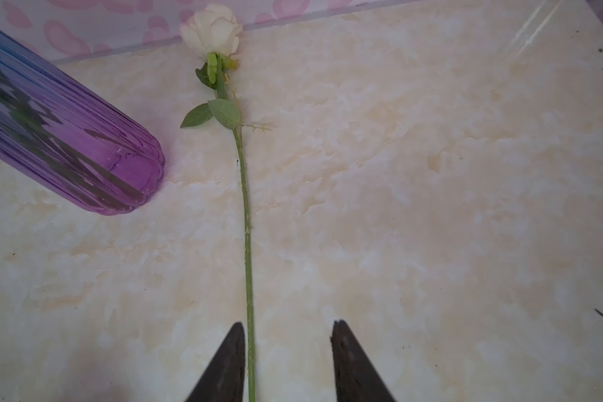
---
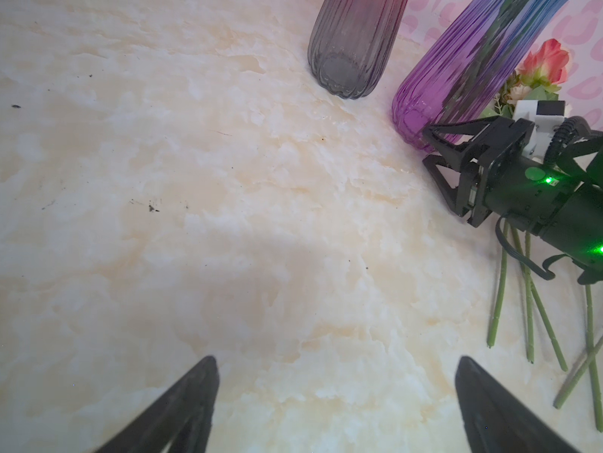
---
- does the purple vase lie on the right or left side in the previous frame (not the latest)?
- left
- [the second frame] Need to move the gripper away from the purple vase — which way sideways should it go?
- left
